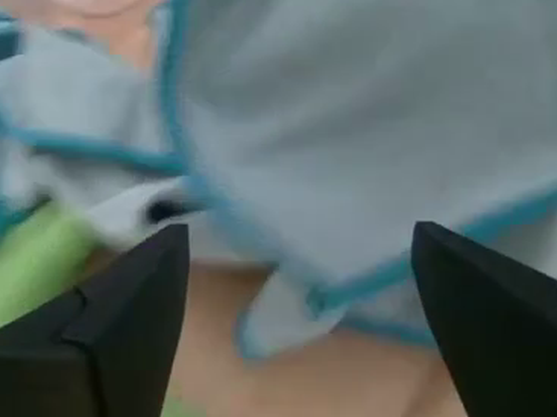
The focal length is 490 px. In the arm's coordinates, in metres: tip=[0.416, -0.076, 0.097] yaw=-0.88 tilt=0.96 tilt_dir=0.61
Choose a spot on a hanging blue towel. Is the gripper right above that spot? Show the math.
Hanging blue towel: pixel (437, 67)
Spot straight below the gripper: (257, 360)
Error right in the picture ≈ 0.042 m
Error up in the picture ≈ 0.057 m
Picture right, in the arm's axes = (cos(yaw), sin(yaw)) = (cos(-0.88), sin(-0.88)) = (0.637, -0.771)
Picture up, in the arm's axes = (-sin(yaw), cos(yaw)) = (0.771, 0.637)
Move = error right · picture right + error up · picture up = 0.042 · (0.637, -0.771) + 0.057 · (0.771, 0.637) = (0.071, 0.004) m
Goal = tip + move = (0.416, -0.076) + (0.071, 0.004) = (0.487, -0.072) m
Distance to move = √(0.071² + 0.004²) = 0.071 m
Lined up (within 0.02 m)? 0.071 ≥ 0.02, so no
